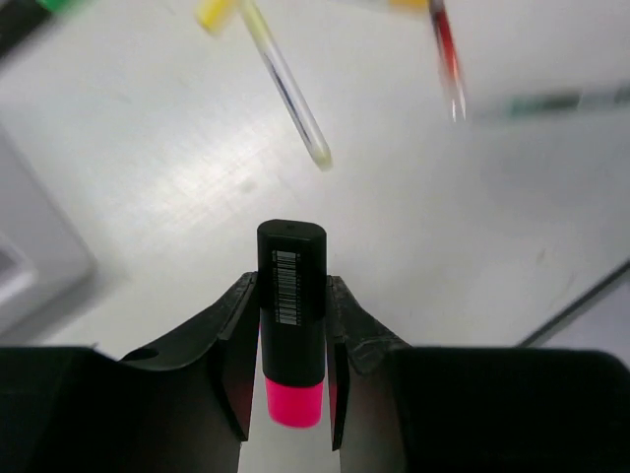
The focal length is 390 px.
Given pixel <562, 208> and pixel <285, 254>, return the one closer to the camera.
pixel <285, 254>
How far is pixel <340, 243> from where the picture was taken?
approx. 11.1 in
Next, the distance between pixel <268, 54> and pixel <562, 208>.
approx. 10.0 in
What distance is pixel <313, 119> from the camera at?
approx. 11.1 in
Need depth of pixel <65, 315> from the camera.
approx. 10.2 in
